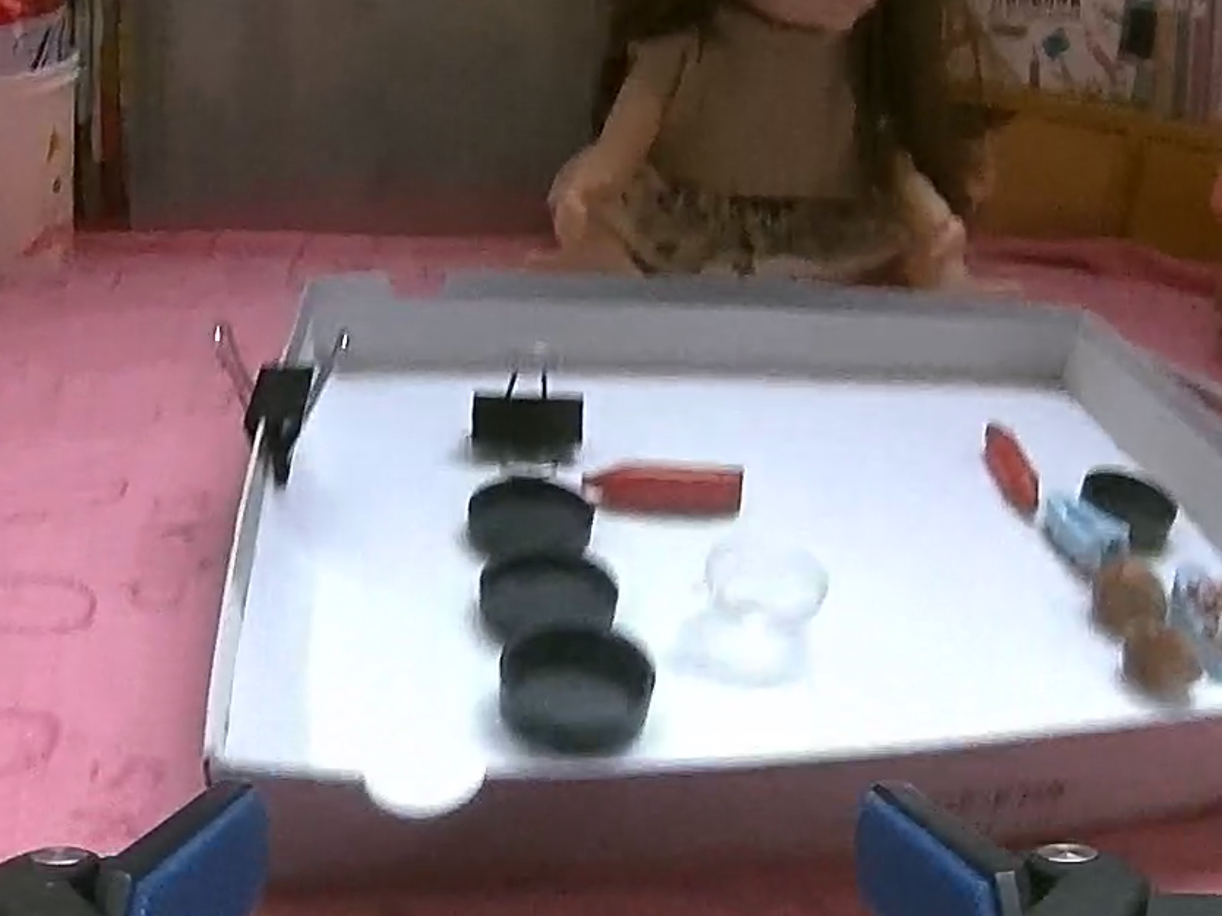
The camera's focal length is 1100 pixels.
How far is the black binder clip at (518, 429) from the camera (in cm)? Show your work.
Actual span ≈ 3.1 cm
Edge pixels: (481, 457), (566, 395)
Apparent span = √((566 - 481)² + (457 - 395)²) = 105 px
Depth = focal length × actual span / apparent span = 1100 × 3.1 / 105 = 32.5 cm
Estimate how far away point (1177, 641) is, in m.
0.259
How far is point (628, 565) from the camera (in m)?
0.293
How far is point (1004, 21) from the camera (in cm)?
51.5
